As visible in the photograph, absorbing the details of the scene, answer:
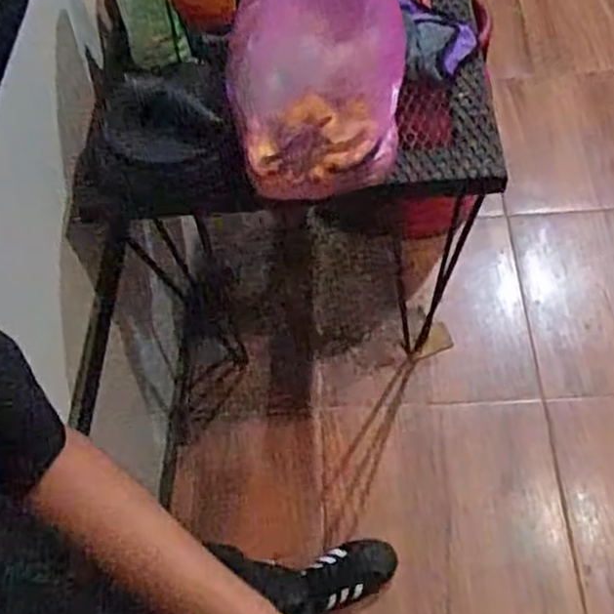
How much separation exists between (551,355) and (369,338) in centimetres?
42.9

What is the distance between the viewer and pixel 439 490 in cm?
153.7

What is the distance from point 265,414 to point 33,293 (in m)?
0.654

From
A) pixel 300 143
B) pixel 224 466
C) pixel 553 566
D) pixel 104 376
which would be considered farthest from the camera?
pixel 224 466

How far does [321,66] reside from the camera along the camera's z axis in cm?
90.3

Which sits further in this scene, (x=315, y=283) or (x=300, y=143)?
(x=315, y=283)

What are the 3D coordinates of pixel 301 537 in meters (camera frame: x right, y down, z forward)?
(-0.012, 0.484, 1.523)

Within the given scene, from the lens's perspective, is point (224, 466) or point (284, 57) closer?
point (284, 57)

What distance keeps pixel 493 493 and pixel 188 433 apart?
67.6 cm

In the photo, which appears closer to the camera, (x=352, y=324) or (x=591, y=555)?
(x=591, y=555)

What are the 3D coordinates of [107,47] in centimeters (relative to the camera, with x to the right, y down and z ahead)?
(-33.5, -43.7, 116.2)

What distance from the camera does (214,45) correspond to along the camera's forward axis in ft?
3.513

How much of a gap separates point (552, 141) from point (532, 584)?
3.749ft

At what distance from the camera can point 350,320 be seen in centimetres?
170.5

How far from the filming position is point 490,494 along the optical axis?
1524mm

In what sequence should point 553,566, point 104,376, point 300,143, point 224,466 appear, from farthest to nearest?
point 224,466 > point 553,566 > point 104,376 > point 300,143

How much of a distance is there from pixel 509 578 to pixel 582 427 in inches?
14.94

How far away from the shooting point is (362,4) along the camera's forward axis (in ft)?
2.792

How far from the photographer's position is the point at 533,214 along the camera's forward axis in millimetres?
1826

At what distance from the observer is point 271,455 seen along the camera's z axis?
160.8cm

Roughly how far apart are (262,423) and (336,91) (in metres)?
0.922

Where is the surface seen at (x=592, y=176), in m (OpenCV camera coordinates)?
(0.776, -0.356, 1.885)

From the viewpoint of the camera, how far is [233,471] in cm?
158.8
